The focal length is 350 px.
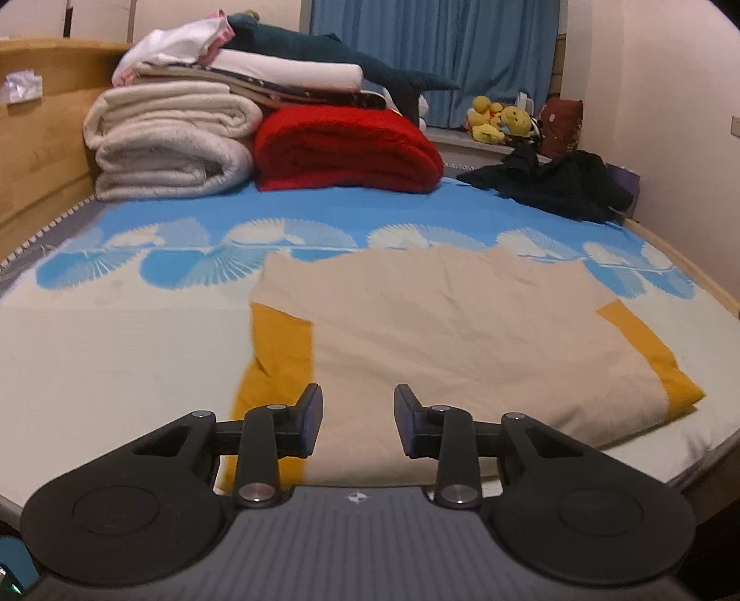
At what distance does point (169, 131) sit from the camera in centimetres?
79.5

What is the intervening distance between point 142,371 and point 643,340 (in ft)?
2.185

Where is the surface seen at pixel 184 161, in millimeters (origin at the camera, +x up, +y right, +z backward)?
(439, -530, -859)

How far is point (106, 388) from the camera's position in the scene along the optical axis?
0.314 m

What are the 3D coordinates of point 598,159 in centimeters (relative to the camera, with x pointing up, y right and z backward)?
(56.8, 89.4, -99.2)

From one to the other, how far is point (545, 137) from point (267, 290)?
1797 millimetres

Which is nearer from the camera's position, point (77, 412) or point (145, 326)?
point (77, 412)

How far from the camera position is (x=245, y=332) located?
42.5 centimetres

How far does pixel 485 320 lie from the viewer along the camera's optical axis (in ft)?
1.150

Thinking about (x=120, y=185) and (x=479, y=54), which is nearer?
(x=120, y=185)

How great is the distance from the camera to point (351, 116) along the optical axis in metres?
0.889

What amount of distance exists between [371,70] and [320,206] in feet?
1.917

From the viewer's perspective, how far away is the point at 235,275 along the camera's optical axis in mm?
542

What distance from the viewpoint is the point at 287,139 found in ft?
2.881

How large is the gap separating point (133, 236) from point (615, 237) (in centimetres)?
143.7

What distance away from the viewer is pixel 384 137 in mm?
907
